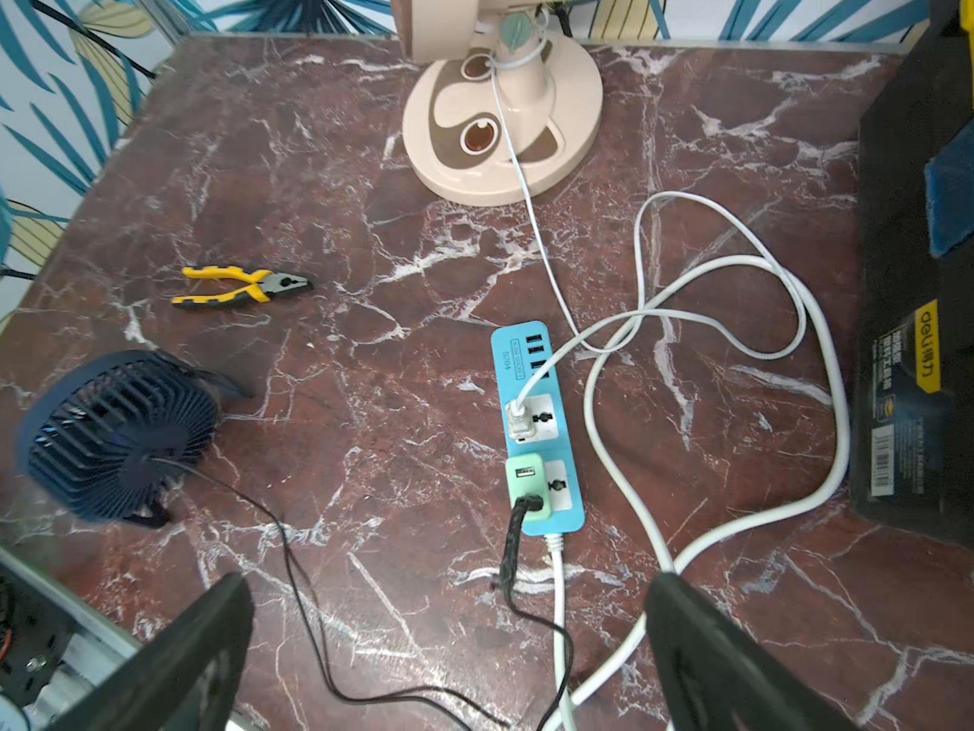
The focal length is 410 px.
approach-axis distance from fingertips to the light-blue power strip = 25.1 cm
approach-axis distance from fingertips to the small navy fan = 19.5 cm
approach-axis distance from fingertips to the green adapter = 14.7 cm
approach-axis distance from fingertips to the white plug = 20.5 cm
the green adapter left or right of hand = Right
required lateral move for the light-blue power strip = Right
